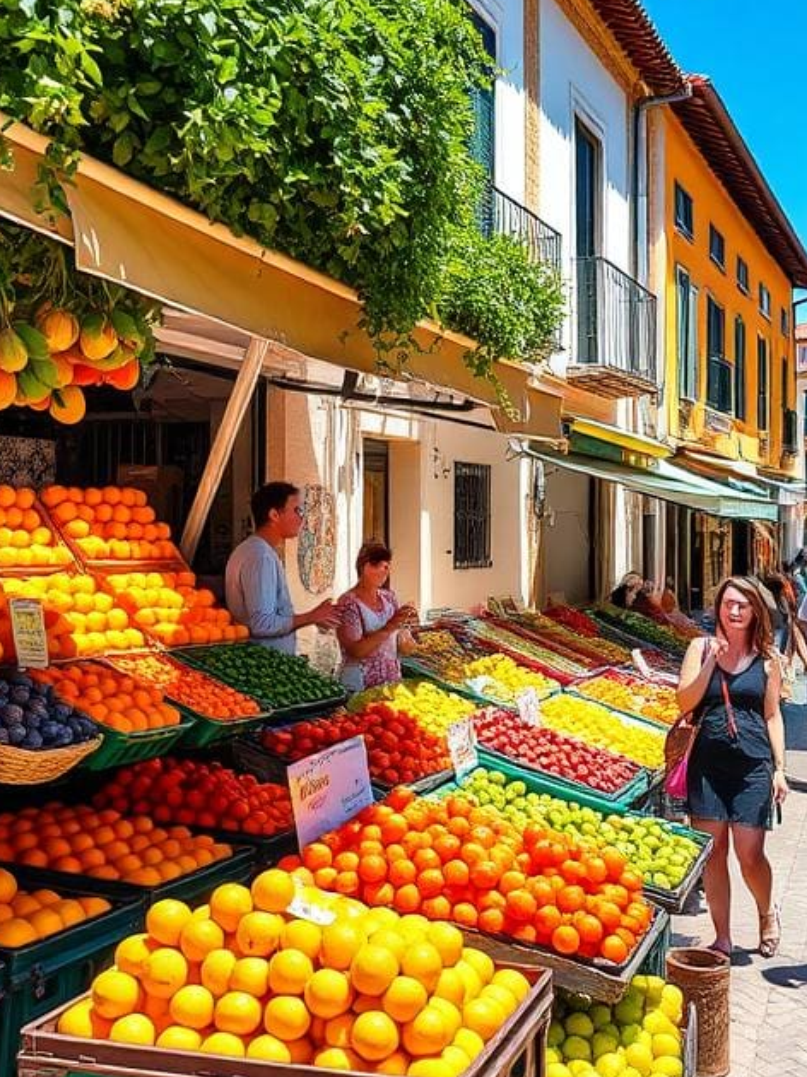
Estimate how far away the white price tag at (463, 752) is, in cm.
581.2
